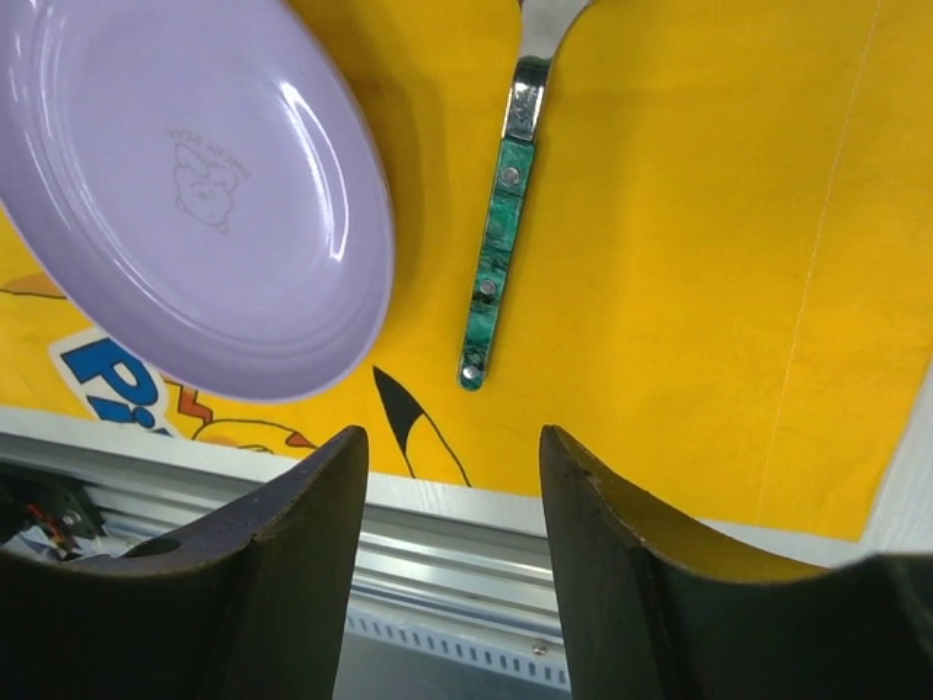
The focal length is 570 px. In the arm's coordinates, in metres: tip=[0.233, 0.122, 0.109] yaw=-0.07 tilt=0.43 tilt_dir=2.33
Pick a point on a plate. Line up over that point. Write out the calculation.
Plate: at (193, 181)
Spot straight below the gripper: (532, 279)
Gap right in the picture ≈ -0.152 m
Gap up in the picture ≈ 0.023 m
Picture right, in the arm's axes = (cos(yaw), sin(yaw)) = (cos(-0.07), sin(-0.07)) = (0.998, -0.070)
Picture up, in the arm's axes = (-sin(yaw), cos(yaw)) = (0.070, 0.998)
Move = gap right × picture right + gap up × picture up = -0.152 × (0.998, -0.070) + 0.023 × (0.070, 0.998) = (-0.150, 0.034) m
New position = tip + move = (0.233, 0.122) + (-0.150, 0.034) = (0.083, 0.156) m
Distance to move = √((-0.150)² + 0.034²) = 0.154 m
Already lined up (within 0.02 m)? 0.154 ≥ 0.02, so no
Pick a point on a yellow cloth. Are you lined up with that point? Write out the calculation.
Yellow cloth: at (717, 317)
Spot straight below the gripper: (532, 279)
Gap right in the picture ≈ 0.070 m
Gap up in the picture ≈ -0.003 m
Picture right, in the arm's axes = (cos(yaw), sin(yaw)) = (cos(-0.07), sin(-0.07)) = (0.998, -0.070)
Picture up, in the arm's axes = (-sin(yaw), cos(yaw)) = (0.070, 0.998)
Move = gap right × picture right + gap up × picture up = 0.070 × (0.998, -0.070) + (-0.003) × (0.070, 0.998) = (0.070, -0.008) m
New position = tip + move = (0.233, 0.122) + (0.070, -0.008) = (0.303, 0.114) m
Distance to move = √(0.070² + (-0.008)²) = 0.070 m
Lined up (within 0.02 m)? 0.070 ≥ 0.02, so no
